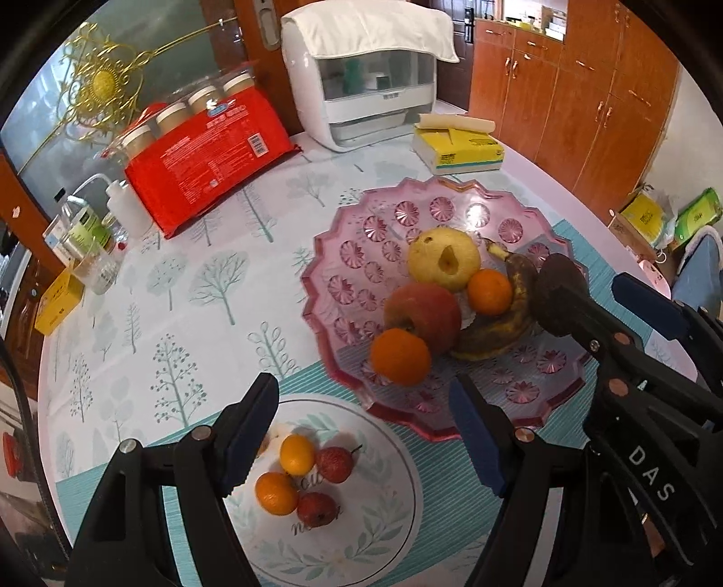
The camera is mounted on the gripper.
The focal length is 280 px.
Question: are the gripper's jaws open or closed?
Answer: they're open

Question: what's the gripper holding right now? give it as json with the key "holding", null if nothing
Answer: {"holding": null}

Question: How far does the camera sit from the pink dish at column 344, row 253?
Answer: around 26.6 centimetres

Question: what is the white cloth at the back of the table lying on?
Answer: it's draped over the top of the white appliance with the clear front.

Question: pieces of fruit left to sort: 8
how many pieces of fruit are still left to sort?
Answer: there are 8 pieces of fruit left to sort.

